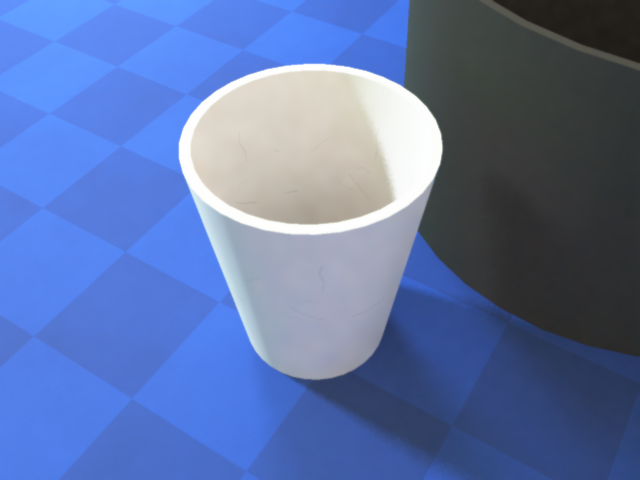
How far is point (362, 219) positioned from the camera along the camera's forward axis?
173 mm

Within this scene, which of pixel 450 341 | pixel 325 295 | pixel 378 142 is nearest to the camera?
pixel 325 295

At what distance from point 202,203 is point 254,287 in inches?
1.27

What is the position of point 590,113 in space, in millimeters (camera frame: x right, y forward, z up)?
(74, 185, 34)

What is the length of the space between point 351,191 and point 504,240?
0.186 feet

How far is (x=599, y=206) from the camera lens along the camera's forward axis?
0.669 ft

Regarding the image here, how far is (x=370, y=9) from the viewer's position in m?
0.416

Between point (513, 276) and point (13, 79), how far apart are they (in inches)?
11.24

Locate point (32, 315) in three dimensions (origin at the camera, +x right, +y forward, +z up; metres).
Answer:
(-0.111, 0.263, -0.029)

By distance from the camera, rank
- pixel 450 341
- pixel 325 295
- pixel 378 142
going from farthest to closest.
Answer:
pixel 450 341 → pixel 378 142 → pixel 325 295

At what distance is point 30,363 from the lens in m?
0.249

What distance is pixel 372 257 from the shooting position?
18.6cm

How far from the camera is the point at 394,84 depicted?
212mm

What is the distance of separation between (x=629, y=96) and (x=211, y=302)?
6.47 inches

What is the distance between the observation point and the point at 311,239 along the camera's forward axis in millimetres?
172

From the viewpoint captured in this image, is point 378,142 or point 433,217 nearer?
point 378,142

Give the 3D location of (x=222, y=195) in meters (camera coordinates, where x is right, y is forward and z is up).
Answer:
(-0.032, 0.222, 0.015)

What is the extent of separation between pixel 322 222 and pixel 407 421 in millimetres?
79

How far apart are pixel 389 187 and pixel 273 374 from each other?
0.258 ft

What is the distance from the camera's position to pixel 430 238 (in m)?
0.281

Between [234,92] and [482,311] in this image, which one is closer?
[234,92]

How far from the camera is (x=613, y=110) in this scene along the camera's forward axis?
0.181 meters
